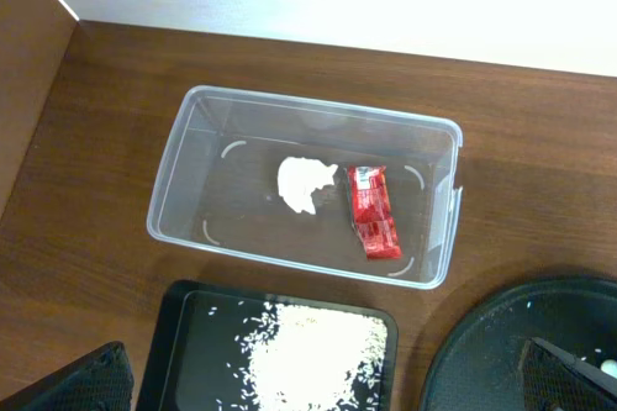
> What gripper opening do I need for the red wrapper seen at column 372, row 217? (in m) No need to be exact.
0.05 meters
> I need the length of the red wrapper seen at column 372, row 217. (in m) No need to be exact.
0.12 meters
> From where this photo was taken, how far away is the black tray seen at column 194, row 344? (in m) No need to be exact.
0.48 meters
